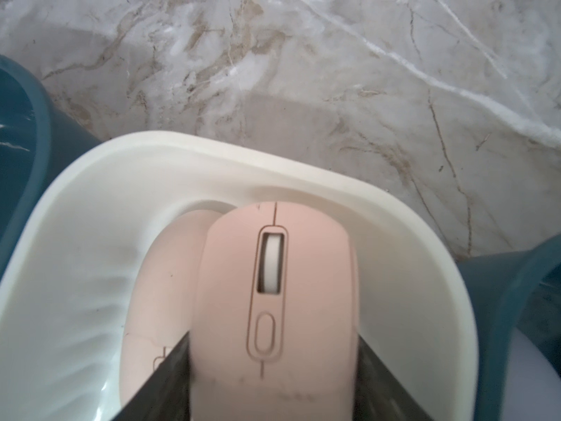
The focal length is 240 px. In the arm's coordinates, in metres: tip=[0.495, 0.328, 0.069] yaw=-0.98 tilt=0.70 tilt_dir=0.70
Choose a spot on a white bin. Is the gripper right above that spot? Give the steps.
White bin: at (42, 364)
Going straight down, the gripper lands at: (273, 344)
Error right in the picture ≈ -0.100 m
Error up in the picture ≈ -0.011 m
Picture right, in the arm's axes = (cos(yaw), sin(yaw)) = (cos(-0.98), sin(-0.98)) = (0.557, -0.830)
Picture up, in the arm's axes = (-sin(yaw), cos(yaw)) = (0.830, 0.557)
Move = error right × picture right + error up × picture up = -0.100 × (0.557, -0.830) + (-0.011) × (0.830, 0.557) = (-0.065, 0.077) m
Goal = tip + move = (0.495, 0.328) + (-0.065, 0.077) = (0.430, 0.405) m
Distance to move = √((-0.065)² + 0.077²) = 0.101 m
Lined up (within 0.02 m)? 0.101 ≥ 0.02, so no
